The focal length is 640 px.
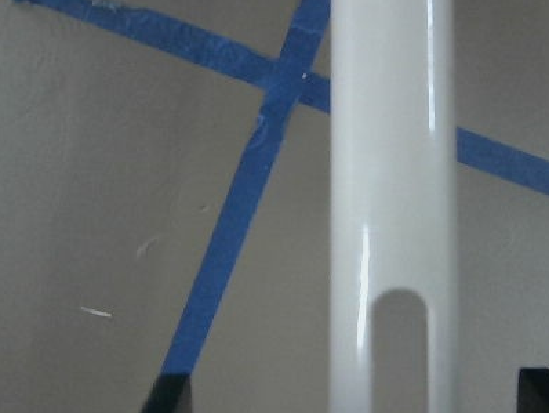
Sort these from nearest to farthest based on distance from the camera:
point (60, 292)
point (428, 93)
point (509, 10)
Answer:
point (428, 93)
point (509, 10)
point (60, 292)

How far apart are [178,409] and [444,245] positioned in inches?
2.59

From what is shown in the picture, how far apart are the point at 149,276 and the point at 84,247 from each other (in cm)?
2.1

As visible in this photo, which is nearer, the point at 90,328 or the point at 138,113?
the point at 138,113

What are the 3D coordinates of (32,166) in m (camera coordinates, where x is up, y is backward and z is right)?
(0.012, -0.192, -0.071)

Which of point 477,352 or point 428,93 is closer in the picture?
point 428,93

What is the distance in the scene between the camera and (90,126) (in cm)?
18.8

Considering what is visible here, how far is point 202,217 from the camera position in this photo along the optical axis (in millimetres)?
196

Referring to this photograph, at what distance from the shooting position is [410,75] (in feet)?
0.362

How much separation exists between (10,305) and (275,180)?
9.2 cm

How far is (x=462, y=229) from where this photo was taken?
7.77 inches

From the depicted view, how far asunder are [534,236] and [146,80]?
0.128 m

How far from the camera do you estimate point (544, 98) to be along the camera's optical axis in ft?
0.605

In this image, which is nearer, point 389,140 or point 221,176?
point 389,140

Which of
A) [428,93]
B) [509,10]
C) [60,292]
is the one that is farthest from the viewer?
[60,292]

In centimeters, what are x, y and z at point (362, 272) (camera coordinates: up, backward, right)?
(-1.2, -11.4, 1.6)

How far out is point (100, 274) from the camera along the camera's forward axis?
0.203m

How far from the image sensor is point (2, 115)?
187 mm

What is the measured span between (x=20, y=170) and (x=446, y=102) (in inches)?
5.21

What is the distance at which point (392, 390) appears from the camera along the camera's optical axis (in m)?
0.215

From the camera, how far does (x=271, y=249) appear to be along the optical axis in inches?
7.85

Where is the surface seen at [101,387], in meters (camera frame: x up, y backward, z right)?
(-0.058, -0.215, -0.056)
